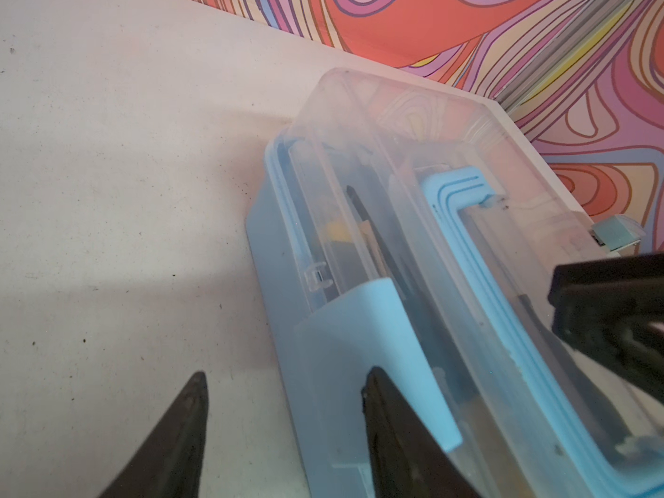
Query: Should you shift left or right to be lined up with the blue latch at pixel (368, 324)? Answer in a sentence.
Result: With respect to the fingers, the blue latch at pixel (368, 324) is located on the right.
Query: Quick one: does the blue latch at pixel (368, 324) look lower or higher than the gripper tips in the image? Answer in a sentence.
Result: In the image, the blue latch at pixel (368, 324) appears higher than the gripper tips.
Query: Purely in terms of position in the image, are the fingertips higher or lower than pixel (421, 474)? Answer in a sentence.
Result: In the image, the fingertips appear higher than pixel (421, 474).
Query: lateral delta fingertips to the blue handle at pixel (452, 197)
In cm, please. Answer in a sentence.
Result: The horizontal offset in the image from the tool tip to the blue handle at pixel (452, 197) is 7.4 centimeters right.
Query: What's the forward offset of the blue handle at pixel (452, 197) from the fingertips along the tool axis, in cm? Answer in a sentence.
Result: The approach-axis offset between the TCP and the blue handle at pixel (452, 197) is 6.2 centimeters.
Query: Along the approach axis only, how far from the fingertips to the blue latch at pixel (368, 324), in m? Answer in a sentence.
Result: The along-axis distance from the fingertips to the blue latch at pixel (368, 324) works out to 0.017 meters.
